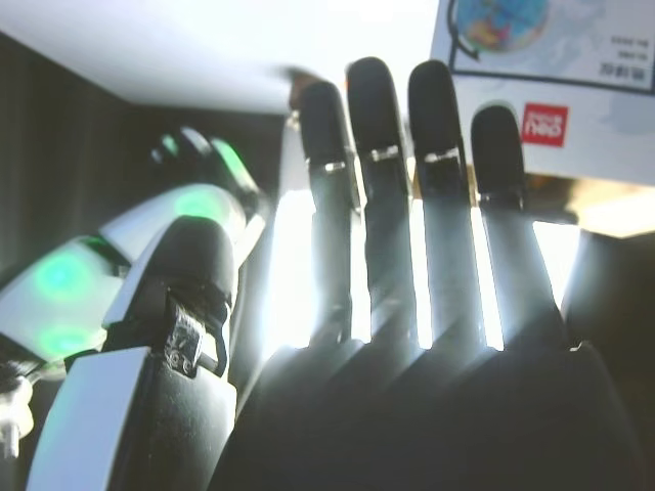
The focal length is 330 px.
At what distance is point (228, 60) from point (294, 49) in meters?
0.110

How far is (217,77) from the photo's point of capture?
51.5 centimetres

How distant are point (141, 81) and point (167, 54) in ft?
0.501

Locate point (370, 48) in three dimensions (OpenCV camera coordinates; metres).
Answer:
(0.028, -0.239, 0.384)

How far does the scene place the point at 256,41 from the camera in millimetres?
406

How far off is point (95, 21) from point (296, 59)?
0.257m

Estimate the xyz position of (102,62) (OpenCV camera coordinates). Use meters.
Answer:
(-0.396, -0.312, 0.529)

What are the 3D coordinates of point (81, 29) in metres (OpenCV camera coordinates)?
(-0.356, -0.303, 0.433)

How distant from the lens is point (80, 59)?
1.715 ft

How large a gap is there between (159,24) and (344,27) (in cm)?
23.2

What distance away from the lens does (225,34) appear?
39.9 cm

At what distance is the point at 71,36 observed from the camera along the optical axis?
45.3 centimetres

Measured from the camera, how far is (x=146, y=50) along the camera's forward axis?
46.8 centimetres

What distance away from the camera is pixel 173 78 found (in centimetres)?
54.8

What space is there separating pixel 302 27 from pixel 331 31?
3.3 centimetres

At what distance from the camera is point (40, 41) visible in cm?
47.5

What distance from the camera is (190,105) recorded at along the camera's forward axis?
663mm
